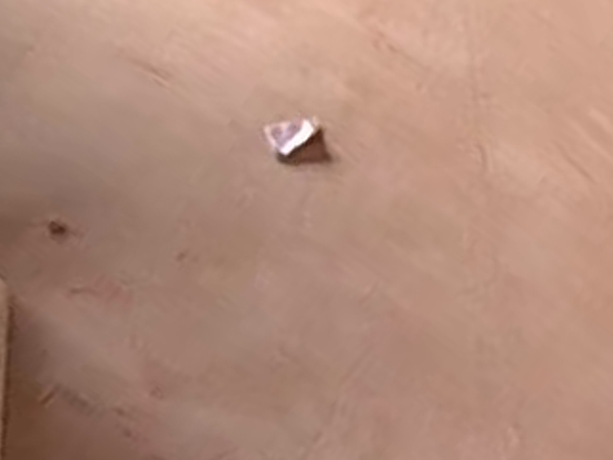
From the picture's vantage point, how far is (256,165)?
80.51 inches

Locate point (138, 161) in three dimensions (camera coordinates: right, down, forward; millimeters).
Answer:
(-281, -112, 2062)

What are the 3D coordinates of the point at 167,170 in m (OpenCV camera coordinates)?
(-0.232, -0.096, 2.052)

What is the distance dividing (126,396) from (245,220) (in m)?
0.369

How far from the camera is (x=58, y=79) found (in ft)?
7.184

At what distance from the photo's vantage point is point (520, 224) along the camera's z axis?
196.8cm

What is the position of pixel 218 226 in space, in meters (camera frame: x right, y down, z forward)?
(-0.141, -0.004, 1.968)

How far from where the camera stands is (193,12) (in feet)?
7.403

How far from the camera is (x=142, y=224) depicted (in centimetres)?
197.5

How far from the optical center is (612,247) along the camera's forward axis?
1.930 meters

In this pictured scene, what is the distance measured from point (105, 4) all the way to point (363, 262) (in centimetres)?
73.5

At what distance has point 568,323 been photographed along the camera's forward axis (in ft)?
6.042

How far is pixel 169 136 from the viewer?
6.871ft

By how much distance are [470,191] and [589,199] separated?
7.77 inches

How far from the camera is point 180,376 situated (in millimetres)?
1797

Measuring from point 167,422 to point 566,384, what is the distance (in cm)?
59.5

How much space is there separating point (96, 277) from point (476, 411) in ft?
2.064
